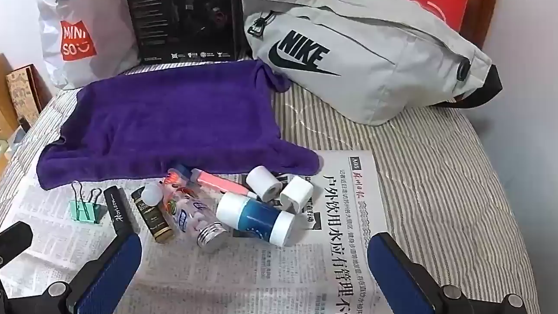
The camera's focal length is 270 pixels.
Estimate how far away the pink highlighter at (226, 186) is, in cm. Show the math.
True span ≈ 8.5 cm
Edges: (191, 174), (257, 198)
Span in pixels = √((257 - 191)² + (198 - 174)²) = 70 px
Distance = focal length × true span / span in pixels = 270 × 8.5 / 70 = 32.8 cm
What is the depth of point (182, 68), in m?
0.436
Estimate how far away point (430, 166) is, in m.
0.327
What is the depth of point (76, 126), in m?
0.370
